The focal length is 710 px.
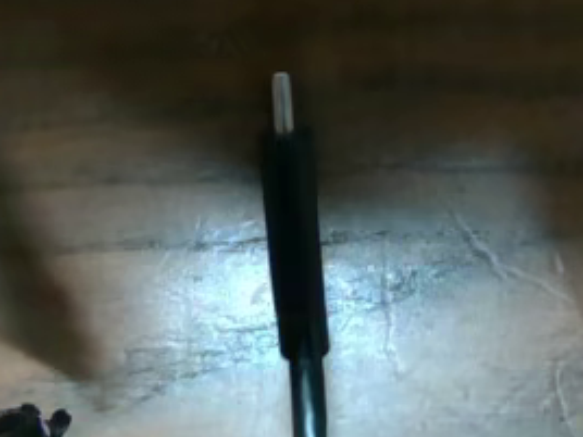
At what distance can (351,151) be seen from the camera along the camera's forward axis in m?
0.09

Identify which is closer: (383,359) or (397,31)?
(397,31)

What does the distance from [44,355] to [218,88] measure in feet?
0.17

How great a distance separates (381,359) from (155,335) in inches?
1.35

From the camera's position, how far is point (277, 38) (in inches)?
3.38

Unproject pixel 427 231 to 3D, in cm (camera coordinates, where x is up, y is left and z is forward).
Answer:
(-0.2, -1.9, 9.8)

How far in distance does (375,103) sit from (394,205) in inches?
0.58

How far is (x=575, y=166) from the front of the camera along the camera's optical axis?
0.304 ft

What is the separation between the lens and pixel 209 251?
0.10 m

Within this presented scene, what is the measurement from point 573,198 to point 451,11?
0.03 m

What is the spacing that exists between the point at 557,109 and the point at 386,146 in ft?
0.07

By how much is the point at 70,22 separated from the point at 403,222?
5.0 centimetres

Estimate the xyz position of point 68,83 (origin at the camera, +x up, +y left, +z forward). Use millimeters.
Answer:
(17, 28, 89)

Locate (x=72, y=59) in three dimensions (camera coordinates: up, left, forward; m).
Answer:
(0.020, 0.027, 0.088)

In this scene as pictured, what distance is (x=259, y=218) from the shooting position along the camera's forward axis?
3.83 inches

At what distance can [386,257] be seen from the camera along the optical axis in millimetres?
100

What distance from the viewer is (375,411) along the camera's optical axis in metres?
0.11

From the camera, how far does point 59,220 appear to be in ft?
0.32

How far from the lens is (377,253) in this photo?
9.9cm

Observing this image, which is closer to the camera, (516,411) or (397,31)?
(397,31)
